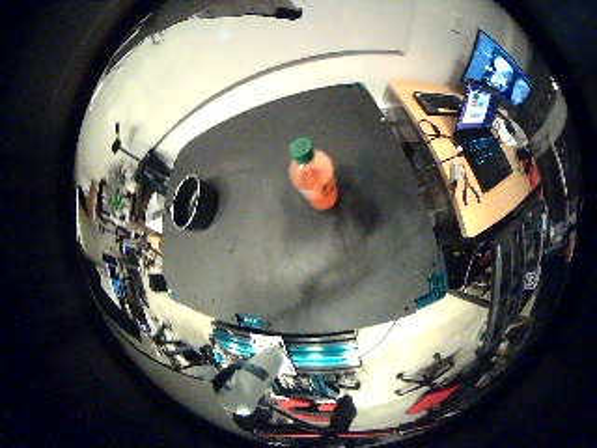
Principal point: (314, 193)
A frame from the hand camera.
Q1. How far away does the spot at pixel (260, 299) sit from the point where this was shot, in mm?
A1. 303 mm

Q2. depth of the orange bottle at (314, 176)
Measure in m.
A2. 0.207 m

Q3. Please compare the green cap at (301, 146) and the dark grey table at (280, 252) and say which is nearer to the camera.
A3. the green cap

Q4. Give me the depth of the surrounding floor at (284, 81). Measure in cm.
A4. 53.5 cm

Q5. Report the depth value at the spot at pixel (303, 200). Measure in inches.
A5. 15.3 in

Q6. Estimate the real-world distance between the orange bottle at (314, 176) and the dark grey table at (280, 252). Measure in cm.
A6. 25.2 cm

